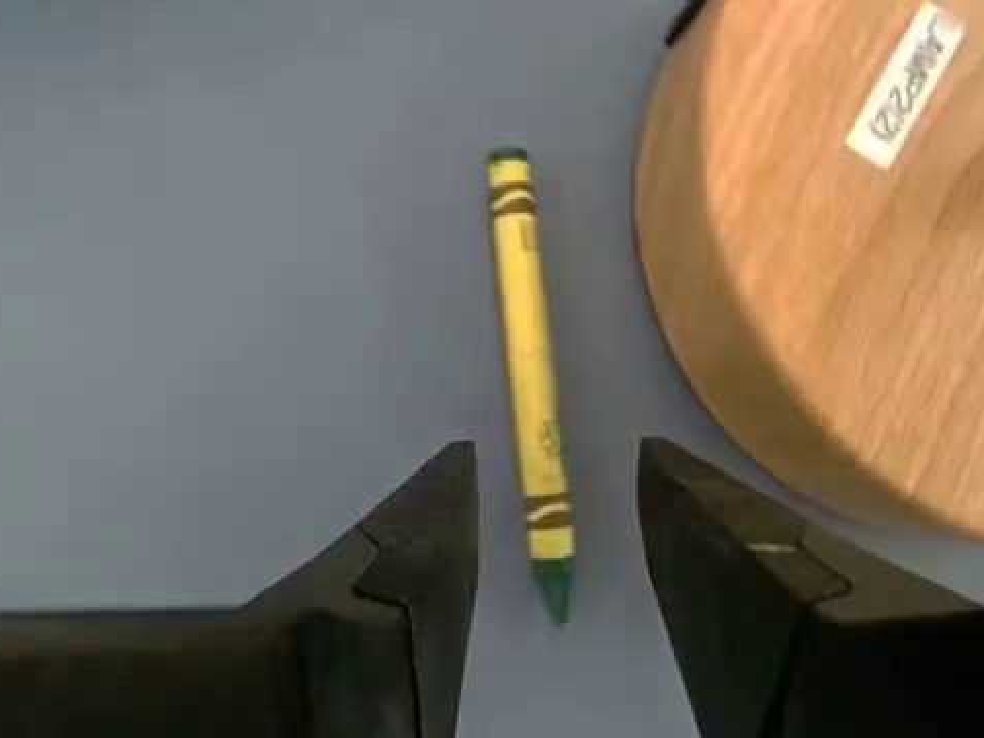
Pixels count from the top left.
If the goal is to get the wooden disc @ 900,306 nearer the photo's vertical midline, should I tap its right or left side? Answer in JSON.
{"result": "right"}
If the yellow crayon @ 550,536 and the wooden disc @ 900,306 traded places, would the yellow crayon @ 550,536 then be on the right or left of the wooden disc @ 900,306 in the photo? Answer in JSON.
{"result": "right"}
